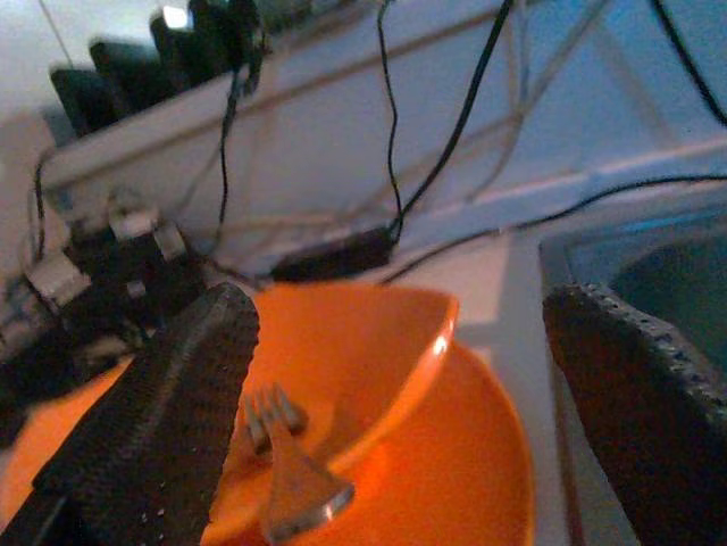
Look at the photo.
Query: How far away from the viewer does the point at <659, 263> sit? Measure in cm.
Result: 33.7cm.
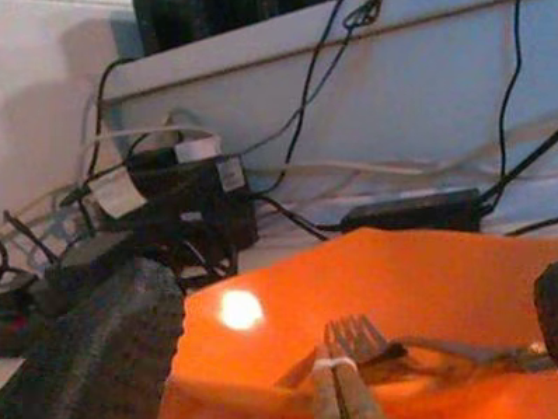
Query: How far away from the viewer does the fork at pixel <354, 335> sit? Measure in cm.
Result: 28.6cm.
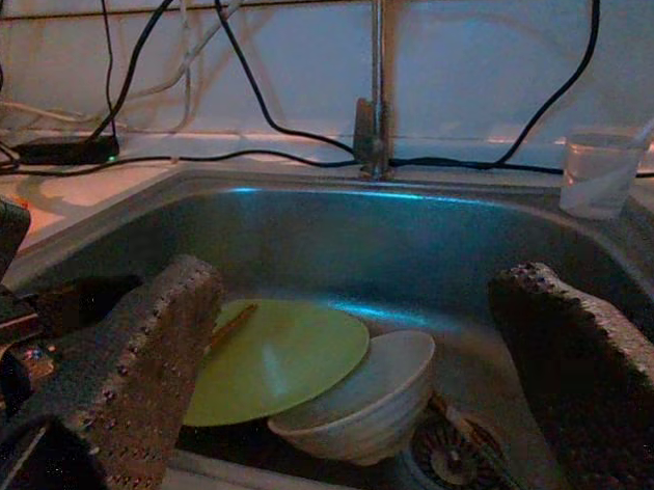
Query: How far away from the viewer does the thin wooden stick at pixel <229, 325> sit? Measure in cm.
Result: 50.4cm.
